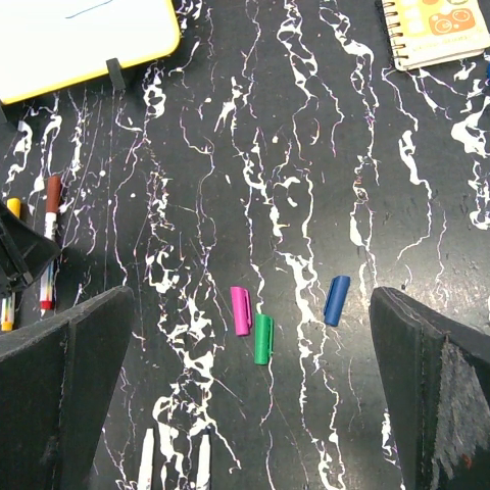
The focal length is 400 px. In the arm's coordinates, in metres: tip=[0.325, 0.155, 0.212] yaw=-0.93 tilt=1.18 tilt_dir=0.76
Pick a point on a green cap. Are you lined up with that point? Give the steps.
Green cap: pixel (264, 324)
Going straight down, the gripper lands at: (323, 332)
Gap right in the image ≈ -0.047 m
Gap up in the image ≈ 0.007 m
Image right, in the arm's axes = (cos(yaw), sin(yaw)) = (cos(-0.93), sin(-0.93)) = (0.598, -0.802)
Image up, in the arm's axes = (-sin(yaw), cos(yaw)) = (0.802, 0.598)
Move = gap right · image right + gap up · image up = -0.047 · (0.598, -0.802) + 0.007 · (0.802, 0.598) = (-0.022, 0.042) m
New position = tip + move = (0.325, 0.155) + (-0.022, 0.042) = (0.303, 0.197) m
Distance to move = √((-0.022)² + 0.042²) = 0.047 m
Lined up (within 0.02 m)? 0.047 ≥ 0.02, so no
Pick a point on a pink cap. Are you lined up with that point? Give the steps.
Pink cap: pixel (242, 310)
Going straight down, the gripper lands at: (323, 332)
Gap right in the image ≈ -0.066 m
Gap up in the image ≈ 0.020 m
Image right, in the arm's axes = (cos(yaw), sin(yaw)) = (cos(-0.93), sin(-0.93)) = (0.598, -0.802)
Image up, in the arm's axes = (-sin(yaw), cos(yaw)) = (0.802, 0.598)
Move = gap right · image right + gap up · image up = -0.066 · (0.598, -0.802) + 0.020 · (0.802, 0.598) = (-0.023, 0.065) m
New position = tip + move = (0.325, 0.155) + (-0.023, 0.065) = (0.302, 0.220) m
Distance to move = √((-0.023)² + 0.065²) = 0.069 m
Lined up (within 0.02 m)? 0.069 ≥ 0.02, so no
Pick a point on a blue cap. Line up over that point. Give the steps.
Blue cap: pixel (339, 286)
Going straight down, the gripper lands at: (323, 332)
Gap right in the image ≈ 0.016 m
Gap up in the image ≈ 0.037 m
Image right, in the arm's axes = (cos(yaw), sin(yaw)) = (cos(-0.93), sin(-0.93)) = (0.598, -0.802)
Image up, in the arm's axes = (-sin(yaw), cos(yaw)) = (0.802, 0.598)
Move = gap right · image right + gap up · image up = 0.016 · (0.598, -0.802) + 0.037 · (0.802, 0.598) = (0.039, 0.009) m
New position = tip + move = (0.325, 0.155) + (0.039, 0.009) = (0.364, 0.164) m
Distance to move = √(0.039² + 0.009²) = 0.040 m
Lined up before moving (within 0.02 m)? 0.040 ≥ 0.02, so no
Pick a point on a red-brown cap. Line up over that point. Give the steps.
Red-brown cap: pixel (55, 181)
Going straight down, the gripper lands at: (323, 332)
Gap right in the image ≈ -0.277 m
Gap up in the image ≈ 0.164 m
Image right, in the arm's axes = (cos(yaw), sin(yaw)) = (cos(-0.93), sin(-0.93)) = (0.598, -0.802)
Image up, in the arm's axes = (-sin(yaw), cos(yaw)) = (0.802, 0.598)
Move = gap right · image right + gap up · image up = -0.277 · (0.598, -0.802) + 0.164 · (0.802, 0.598) = (-0.034, 0.320) m
New position = tip + move = (0.325, 0.155) + (-0.034, 0.320) = (0.291, 0.475) m
Distance to move = √((-0.034)² + 0.320²) = 0.322 m
Lined up before moving (within 0.02 m)? 0.322 ≥ 0.02, so no
